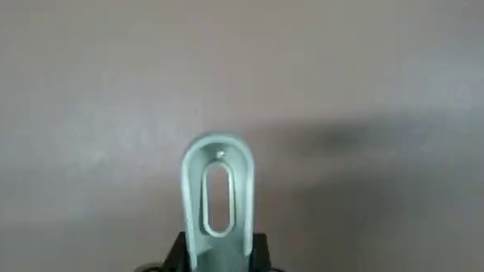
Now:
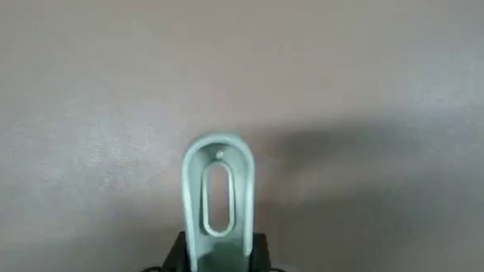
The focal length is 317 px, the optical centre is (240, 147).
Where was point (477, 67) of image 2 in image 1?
[437, 79]
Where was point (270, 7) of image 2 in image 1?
[272, 26]
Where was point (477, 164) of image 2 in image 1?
[433, 158]
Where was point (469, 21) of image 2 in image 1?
[433, 42]
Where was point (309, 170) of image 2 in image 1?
[299, 158]
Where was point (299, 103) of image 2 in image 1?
[293, 105]
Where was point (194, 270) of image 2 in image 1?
moved
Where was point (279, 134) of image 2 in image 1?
[276, 129]
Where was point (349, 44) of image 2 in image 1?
[335, 58]
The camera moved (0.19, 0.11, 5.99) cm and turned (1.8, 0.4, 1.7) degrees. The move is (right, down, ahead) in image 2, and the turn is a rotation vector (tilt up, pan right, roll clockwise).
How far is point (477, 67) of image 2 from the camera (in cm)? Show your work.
In image 1: (437, 79)
Lens distortion: small
With the camera's turn undone = (437, 79) rotated by (-1.8, -0.4, -1.7) degrees = (431, 84)
Disparity in x = 431 - 477 = -46 px
Pixels from centre = 431 - 240 = 191 px
Depth = (focal length · move right - pixels from centre · move ahead) / disparity = (317 · 0.19 - 191 · 5.99) / (-46) = (60.23 - 1144.09) / (-46) = -1083.86 / (-46) = 23.6 cm
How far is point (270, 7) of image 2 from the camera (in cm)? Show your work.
In image 1: (272, 26)
Lens distortion: small
With the camera's turn undone = (272, 26) rotated by (-1.8, -0.4, -1.7) degrees = (266, 37)
Disparity in y = 37 - 7 = 30 px
Pixels from centre = 37 - 147 = -110 px
Depth = (focal length · move down - pixels from centre · move ahead) / disparity = (317 · 0.11 - (-110) · 5.99) / 30 = (34.87 - (-658.9)) / 30 = 693.77 / 30 = 23.1 cm
